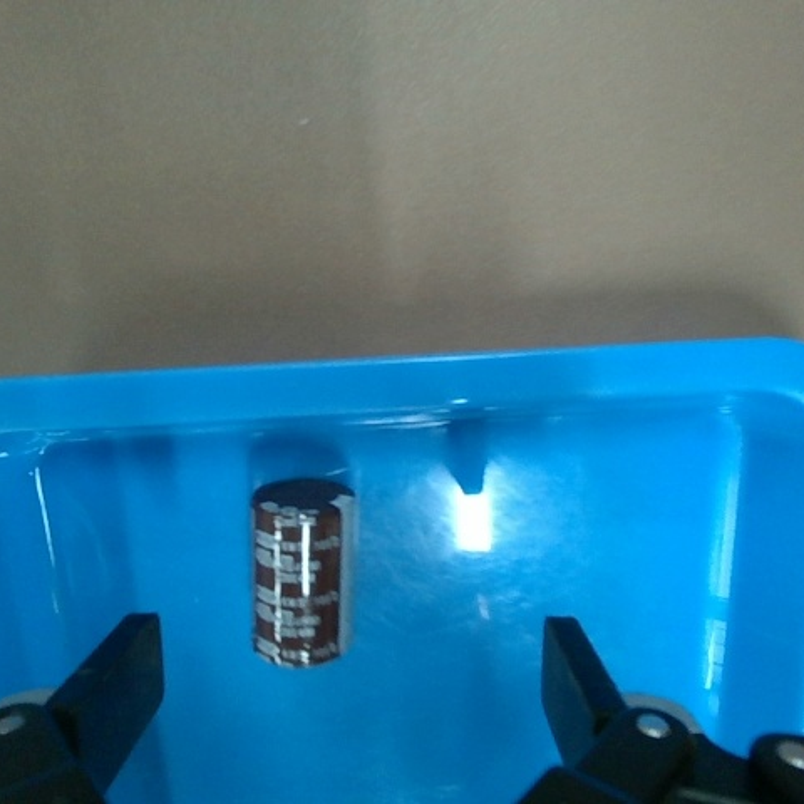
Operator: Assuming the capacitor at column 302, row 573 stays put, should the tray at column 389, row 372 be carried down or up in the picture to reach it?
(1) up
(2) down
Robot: 2
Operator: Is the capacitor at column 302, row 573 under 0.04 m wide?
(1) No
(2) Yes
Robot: 2
